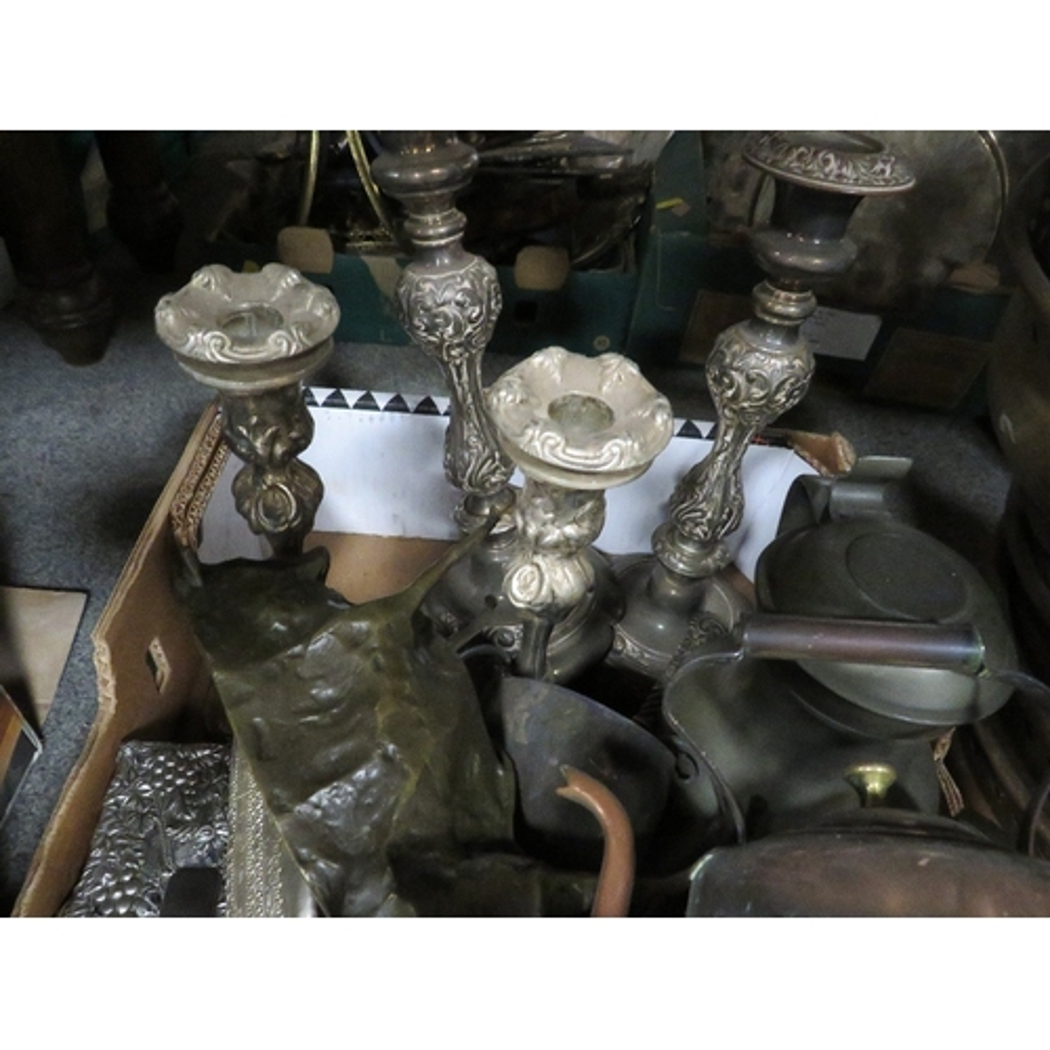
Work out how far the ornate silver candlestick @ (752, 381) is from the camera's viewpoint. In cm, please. 59.4 cm
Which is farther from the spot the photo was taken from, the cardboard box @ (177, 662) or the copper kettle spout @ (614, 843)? The cardboard box
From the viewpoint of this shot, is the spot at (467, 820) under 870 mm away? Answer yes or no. Yes
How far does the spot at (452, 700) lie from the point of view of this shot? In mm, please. 567 mm
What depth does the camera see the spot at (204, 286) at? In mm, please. 585 mm
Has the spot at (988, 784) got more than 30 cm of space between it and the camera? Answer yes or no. Yes
